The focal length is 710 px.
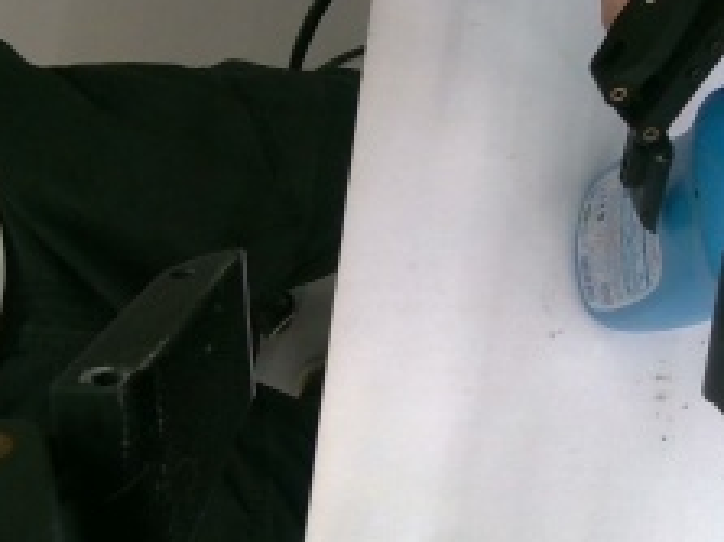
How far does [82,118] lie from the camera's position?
488mm

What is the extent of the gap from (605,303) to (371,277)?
0.125m

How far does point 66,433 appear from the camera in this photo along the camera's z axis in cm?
6.9

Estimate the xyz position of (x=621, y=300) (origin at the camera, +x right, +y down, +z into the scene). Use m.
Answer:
(0.123, 0.014, 0.326)

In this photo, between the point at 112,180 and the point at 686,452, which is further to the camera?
the point at 112,180

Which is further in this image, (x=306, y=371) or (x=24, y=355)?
(x=306, y=371)

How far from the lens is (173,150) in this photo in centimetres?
49.4

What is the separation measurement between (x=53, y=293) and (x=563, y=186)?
1.093ft

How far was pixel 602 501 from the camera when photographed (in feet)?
1.223

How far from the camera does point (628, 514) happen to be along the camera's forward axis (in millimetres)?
371

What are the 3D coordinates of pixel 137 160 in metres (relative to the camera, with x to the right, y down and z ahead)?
(-0.150, -0.075, 0.489)

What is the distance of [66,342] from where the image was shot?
47.2cm

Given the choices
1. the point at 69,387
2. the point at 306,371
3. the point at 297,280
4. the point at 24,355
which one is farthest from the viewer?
the point at 306,371

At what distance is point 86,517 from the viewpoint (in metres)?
0.072

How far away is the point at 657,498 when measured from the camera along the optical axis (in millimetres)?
372

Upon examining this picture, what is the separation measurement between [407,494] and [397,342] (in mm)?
81

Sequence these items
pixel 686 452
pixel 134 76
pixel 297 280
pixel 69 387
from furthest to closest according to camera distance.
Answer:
pixel 297 280
pixel 134 76
pixel 686 452
pixel 69 387

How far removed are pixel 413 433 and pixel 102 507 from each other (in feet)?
1.046

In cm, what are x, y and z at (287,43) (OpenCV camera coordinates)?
(-11.5, -35.6, 110.9)

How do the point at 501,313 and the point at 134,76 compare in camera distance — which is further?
the point at 134,76

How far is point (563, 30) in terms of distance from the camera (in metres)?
0.403

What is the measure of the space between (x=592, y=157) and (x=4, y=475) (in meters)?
0.377

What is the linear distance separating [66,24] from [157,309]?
1190mm
